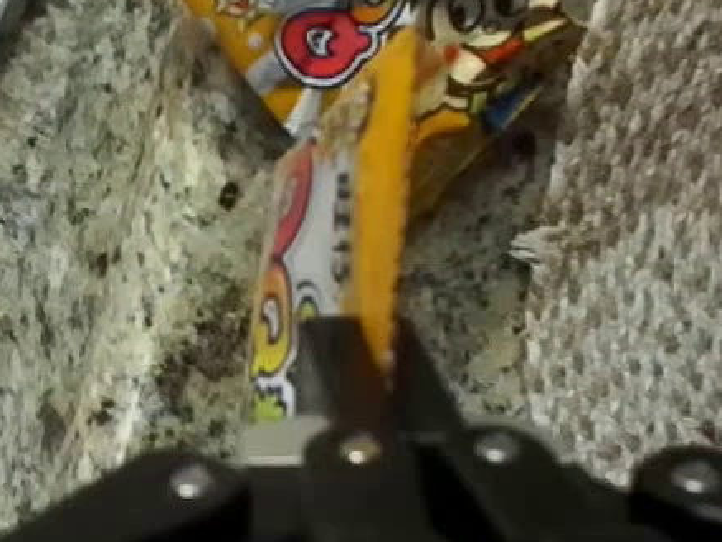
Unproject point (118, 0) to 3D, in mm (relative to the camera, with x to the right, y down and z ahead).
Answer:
(-79, -88, 387)

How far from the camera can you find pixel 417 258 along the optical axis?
0.362 meters

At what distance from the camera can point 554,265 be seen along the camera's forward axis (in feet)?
1.270

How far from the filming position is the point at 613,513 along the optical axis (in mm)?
126

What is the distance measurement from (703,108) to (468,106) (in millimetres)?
105

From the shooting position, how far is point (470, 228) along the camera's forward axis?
37.1 cm

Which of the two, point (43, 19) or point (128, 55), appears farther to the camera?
point (43, 19)

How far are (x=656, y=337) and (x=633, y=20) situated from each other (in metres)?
0.105

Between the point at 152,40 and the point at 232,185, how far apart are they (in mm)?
69

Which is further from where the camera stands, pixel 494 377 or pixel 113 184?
pixel 494 377

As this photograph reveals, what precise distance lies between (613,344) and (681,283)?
0.108 feet

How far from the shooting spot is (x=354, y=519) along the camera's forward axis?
112mm

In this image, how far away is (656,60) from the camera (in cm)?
39.5

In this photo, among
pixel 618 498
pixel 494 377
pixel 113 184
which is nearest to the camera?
pixel 618 498

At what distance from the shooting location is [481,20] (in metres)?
0.336

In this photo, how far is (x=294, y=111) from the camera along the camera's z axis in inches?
12.41

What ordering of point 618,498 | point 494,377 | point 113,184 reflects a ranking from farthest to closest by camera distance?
point 494,377 > point 113,184 > point 618,498

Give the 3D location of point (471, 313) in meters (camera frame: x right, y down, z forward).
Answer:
(0.032, 0.013, 0.378)

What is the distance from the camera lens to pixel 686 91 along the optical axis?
405 mm

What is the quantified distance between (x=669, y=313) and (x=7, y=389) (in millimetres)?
223

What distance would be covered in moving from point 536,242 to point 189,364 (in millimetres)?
118

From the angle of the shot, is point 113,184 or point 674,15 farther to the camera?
point 674,15

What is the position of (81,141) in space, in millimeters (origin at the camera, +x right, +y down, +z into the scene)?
(-92, -43, 391)
